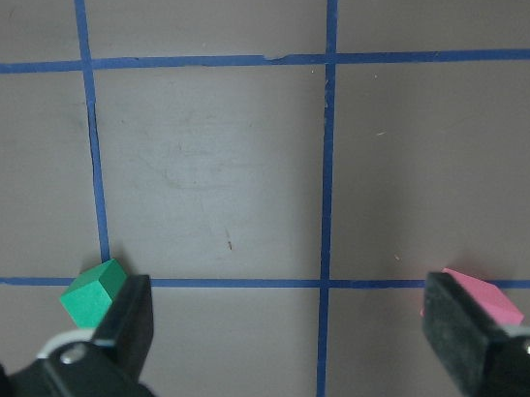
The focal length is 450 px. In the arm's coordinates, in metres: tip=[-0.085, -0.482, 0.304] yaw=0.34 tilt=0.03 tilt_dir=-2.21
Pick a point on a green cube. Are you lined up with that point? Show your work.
Green cube: pixel (86, 299)
Going straight down, the gripper lands at: (281, 142)
Error right in the image ≈ -0.193 m
Error up in the image ≈ -0.147 m
Image right, in the arm's axes = (cos(yaw), sin(yaw)) = (cos(0.34), sin(0.34)) = (0.943, 0.333)
Image up, in the arm's axes = (-sin(yaw), cos(yaw)) = (-0.333, 0.943)
Move = error right · image right + error up · image up = -0.193 · (0.943, 0.333) + (-0.147) · (-0.333, 0.943) = (-0.133, -0.203) m
New position = tip + move = (-0.085, -0.482) + (-0.133, -0.203) = (-0.218, -0.685) m
Length of the move = √((-0.133)² + (-0.203)²) = 0.243 m
Lined up (within 0.02 m)? 0.243 ≥ 0.02, so no
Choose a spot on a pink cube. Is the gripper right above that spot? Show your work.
Pink cube: pixel (486, 294)
Going straight down, the gripper lands at: (281, 142)
Error right in the image ≈ 0.202 m
Error up in the image ≈ -0.147 m
Image right, in the arm's axes = (cos(yaw), sin(yaw)) = (cos(0.34), sin(0.34)) = (0.943, 0.333)
Image up, in the arm's axes = (-sin(yaw), cos(yaw)) = (-0.333, 0.943)
Move = error right · image right + error up · image up = 0.202 · (0.943, 0.333) + (-0.147) · (-0.333, 0.943) = (0.239, -0.071) m
New position = tip + move = (-0.085, -0.482) + (0.239, -0.071) = (0.154, -0.553) m
Length of the move = √(0.239² + (-0.071)²) = 0.249 m
Lined up (within 0.02 m)? 0.249 ≥ 0.02, so no
